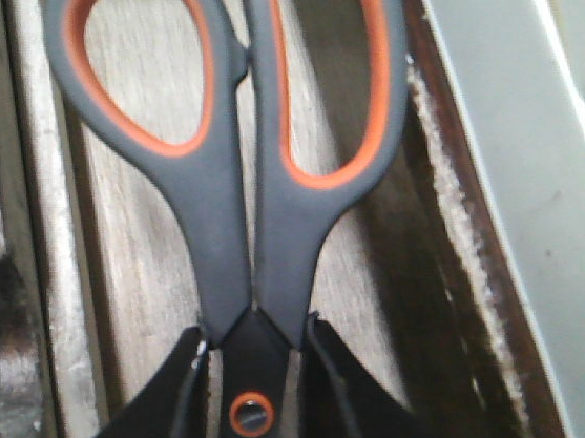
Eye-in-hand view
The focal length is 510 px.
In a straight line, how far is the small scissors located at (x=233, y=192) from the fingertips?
I estimate 43 mm.
